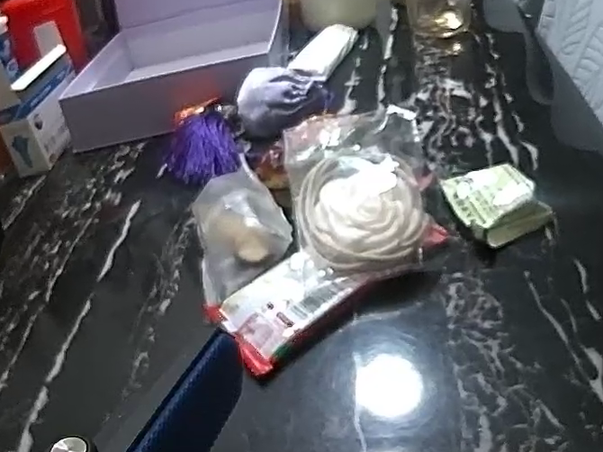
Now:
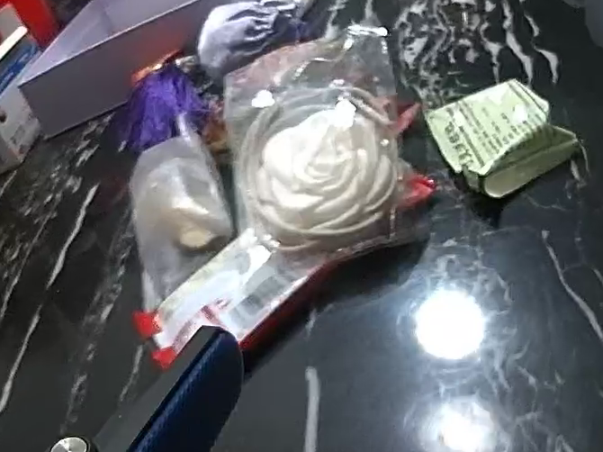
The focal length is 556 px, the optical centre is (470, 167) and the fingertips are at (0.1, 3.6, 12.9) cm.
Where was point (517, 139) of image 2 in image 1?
[510, 207]
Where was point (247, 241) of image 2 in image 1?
[302, 259]
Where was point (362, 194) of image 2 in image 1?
[400, 232]
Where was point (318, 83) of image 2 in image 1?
[363, 147]
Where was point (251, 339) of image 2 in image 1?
[309, 329]
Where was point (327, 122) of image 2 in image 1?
[372, 178]
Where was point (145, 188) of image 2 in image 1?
[217, 209]
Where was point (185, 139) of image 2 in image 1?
[249, 175]
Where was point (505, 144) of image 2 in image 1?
[501, 209]
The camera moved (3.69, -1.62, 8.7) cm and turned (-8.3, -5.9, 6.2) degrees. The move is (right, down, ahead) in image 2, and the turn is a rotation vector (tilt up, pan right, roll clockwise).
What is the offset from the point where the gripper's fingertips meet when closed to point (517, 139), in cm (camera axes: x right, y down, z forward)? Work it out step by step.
Same point in image 1: (510, 207)
Lens distortion: small
Without the rotation = (510, 207) rotated by (8.3, 5.9, -6.2) degrees = (568, 119)
Shift in x = 568 - 517 = 51 px
Pixels from centre = 568 - 470 = 98 px
Depth = (focal length · move right - pixels from centre · move ahead) / shift = (556 · 3.69 - 98 · 8.7) / 51 = (2051.64 - 852.6) / 51 = 1199.04 / 51 = 23.5 cm
Right of the camera = (x - centre x) · depth / focal length = (517 - 470) · 23.5 / 556 = 2.0 cm
Down from the camera = (y - centre y) · depth / focal length = (139 - 167) · 23.5 / 556 = -1.2 cm
Offset = (right, down, depth) - fingertips = (2.0, -1.2, 23.5) - (0.1, 3.6, 12.9) = (1.9, -4.8, 10.6) cm
Between the fingers? no
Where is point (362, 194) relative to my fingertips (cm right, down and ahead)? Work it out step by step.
Same point in image 1: (400, 232)
Lens distortion: small
Without the rotation = (400, 232) rotated by (8.3, 5.9, -6.2) degrees = (461, 155)
Shift in x = 461 - 362 = 99 px
Pixels from centre = 461 - 470 = -9 px
Depth = (focal length · move right - pixels from centre · move ahead) / shift = (556 · 3.69 - (-9) · 8.7) / 99 = (2051.64 - (-78.3)) / 99 = 2129.94 / 99 = 21.5 cm
Right of the camera = (x - centre x) · depth / focal length = (362 - 470) · 21.5 / 556 = -4.2 cm
Down from the camera = (y - centre y) · depth / focal length = (194 - 167) · 21.5 / 556 = 1.0 cm
Offset = (right, down, depth) - fingertips = (-4.2, 1.0, 21.5) - (0.1, 3.6, 12.9) = (-4.3, -2.6, 8.6) cm
Between the fingers? no
